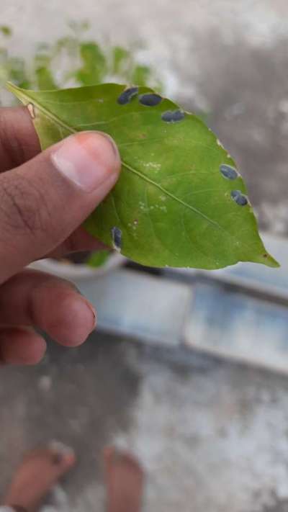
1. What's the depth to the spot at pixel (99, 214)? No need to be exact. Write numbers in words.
Nine inches
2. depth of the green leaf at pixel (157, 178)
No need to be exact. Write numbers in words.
Eight inches
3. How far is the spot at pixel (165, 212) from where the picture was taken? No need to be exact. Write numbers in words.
Eight inches
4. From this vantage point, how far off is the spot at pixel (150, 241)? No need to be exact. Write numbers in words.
Eight inches
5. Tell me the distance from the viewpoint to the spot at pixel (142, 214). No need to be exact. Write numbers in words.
Eight inches
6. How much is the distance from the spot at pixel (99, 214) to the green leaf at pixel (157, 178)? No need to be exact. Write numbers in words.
One inch
